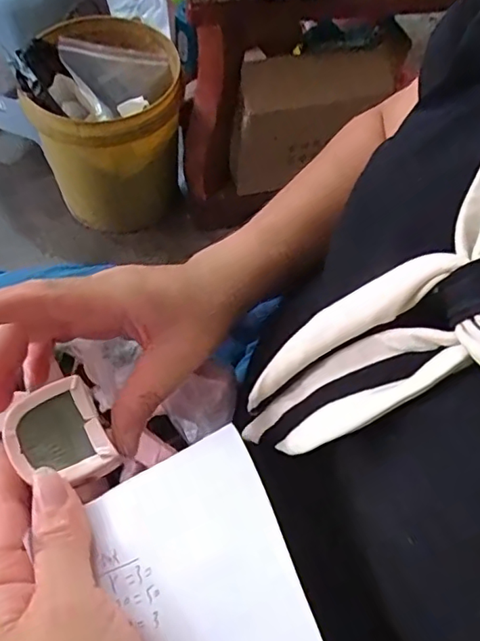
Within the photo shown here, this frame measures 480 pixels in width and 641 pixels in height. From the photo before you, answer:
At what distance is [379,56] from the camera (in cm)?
89.9

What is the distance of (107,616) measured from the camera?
0.186m

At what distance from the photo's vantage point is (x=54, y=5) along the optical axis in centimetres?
110.7

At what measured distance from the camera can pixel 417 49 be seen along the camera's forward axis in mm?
852

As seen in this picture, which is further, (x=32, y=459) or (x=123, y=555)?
(x=32, y=459)

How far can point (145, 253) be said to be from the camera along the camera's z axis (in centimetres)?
110.9

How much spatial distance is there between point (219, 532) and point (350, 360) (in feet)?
0.280

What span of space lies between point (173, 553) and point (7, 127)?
122.4cm

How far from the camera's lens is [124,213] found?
1084mm

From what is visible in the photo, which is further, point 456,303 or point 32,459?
point 32,459

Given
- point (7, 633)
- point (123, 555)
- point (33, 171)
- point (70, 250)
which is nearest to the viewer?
point (7, 633)

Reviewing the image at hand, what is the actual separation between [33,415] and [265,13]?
0.727m

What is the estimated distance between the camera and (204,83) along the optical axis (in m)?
0.857

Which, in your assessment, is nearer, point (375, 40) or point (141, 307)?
point (141, 307)

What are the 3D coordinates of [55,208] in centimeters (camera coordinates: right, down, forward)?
(-41.1, -24.6, 118.1)

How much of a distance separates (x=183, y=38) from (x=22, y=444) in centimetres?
108.3

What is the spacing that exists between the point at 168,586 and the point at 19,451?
0.087 m

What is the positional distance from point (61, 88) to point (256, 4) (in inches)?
15.83

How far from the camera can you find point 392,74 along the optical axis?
927mm

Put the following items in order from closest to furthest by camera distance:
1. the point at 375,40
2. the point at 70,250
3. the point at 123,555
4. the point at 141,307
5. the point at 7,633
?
1. the point at 7,633
2. the point at 123,555
3. the point at 141,307
4. the point at 375,40
5. the point at 70,250

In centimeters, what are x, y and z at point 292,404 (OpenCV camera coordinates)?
(2.4, 4.0, 25.3)

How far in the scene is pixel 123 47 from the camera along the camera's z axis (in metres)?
0.996

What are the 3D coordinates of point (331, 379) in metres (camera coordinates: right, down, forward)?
(0.038, 0.026, 0.231)
